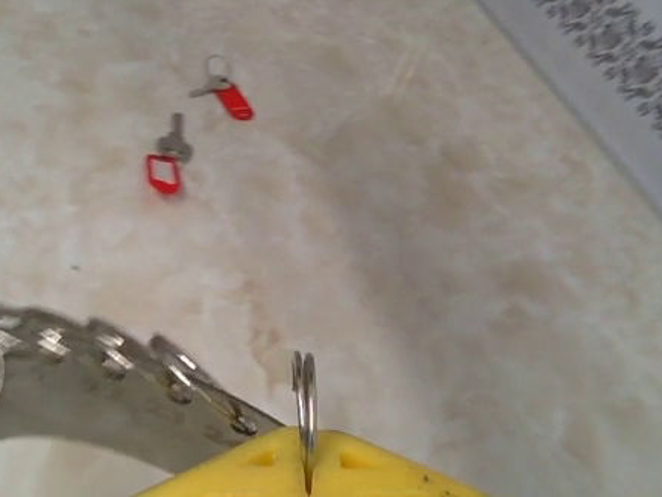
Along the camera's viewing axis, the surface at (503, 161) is 55.6cm out.
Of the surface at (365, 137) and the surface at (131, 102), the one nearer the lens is the surface at (131, 102).
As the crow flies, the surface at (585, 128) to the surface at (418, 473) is 65.6cm.
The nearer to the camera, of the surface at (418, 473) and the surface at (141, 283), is the surface at (418, 473).
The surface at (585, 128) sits 65.6cm from the camera.
